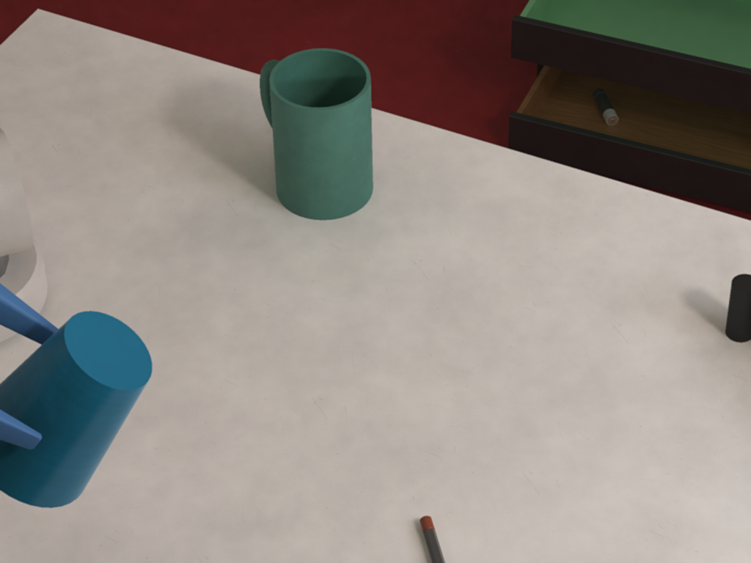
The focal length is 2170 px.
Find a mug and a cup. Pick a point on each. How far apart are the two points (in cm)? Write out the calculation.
Mug: at (323, 137), depth ~ 160.7 cm
Cup: at (70, 406), depth ~ 117.9 cm
Difference in the image plane ~ 21.6 cm
Depth difference = 160.7 - 117.9 = 42.8 cm
Total distance = sqrt(difference in the image plane**2 + depth difference**2) = sqrt(21.6**2 + 42.8**2) = 47.9 cm
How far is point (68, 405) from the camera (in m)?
1.179
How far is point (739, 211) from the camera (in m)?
2.955
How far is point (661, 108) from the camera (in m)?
3.094
